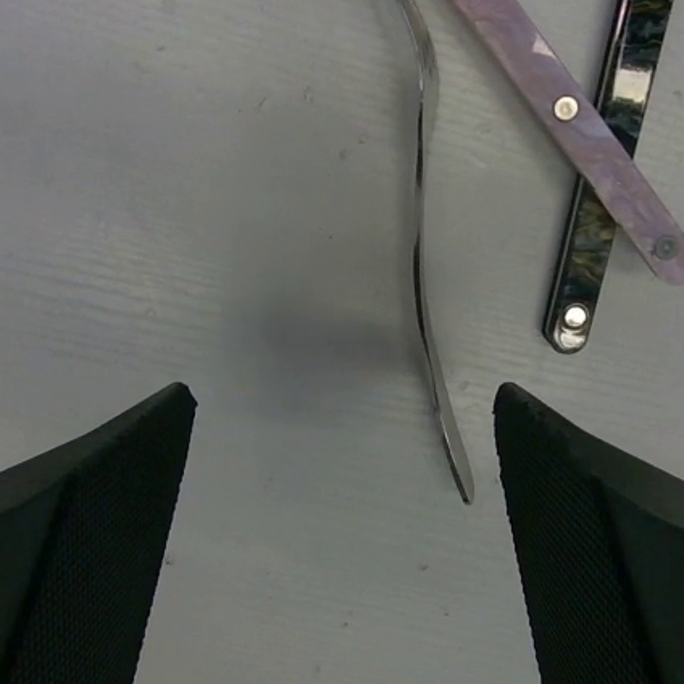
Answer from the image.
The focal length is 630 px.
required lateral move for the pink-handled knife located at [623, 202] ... right
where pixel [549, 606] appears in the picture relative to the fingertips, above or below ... below
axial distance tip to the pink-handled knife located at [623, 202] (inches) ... 2.1
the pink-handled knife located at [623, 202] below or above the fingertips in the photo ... above
